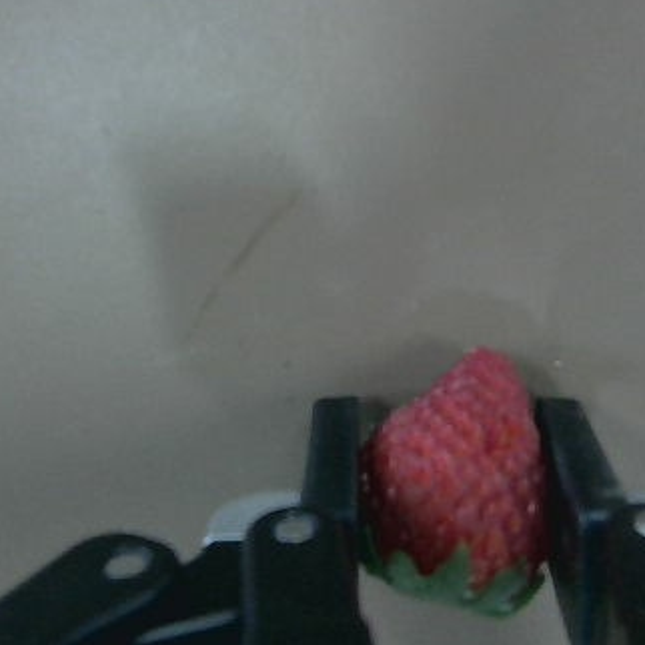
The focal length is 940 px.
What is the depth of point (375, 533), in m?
0.14
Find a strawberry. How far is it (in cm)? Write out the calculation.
Position in the image: (453, 467)
Edge pixels: (449, 372), (456, 604)
Size in pixels = √((456 − 449)² + (604 − 372)²) = 232 px
Real size ≈ 3.3 cm
Depth = focal length × real size ÷ size in pixels = 940 × 3.3 ÷ 232 = 13.4 cm
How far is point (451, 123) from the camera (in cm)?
13.9
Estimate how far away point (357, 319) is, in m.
0.15
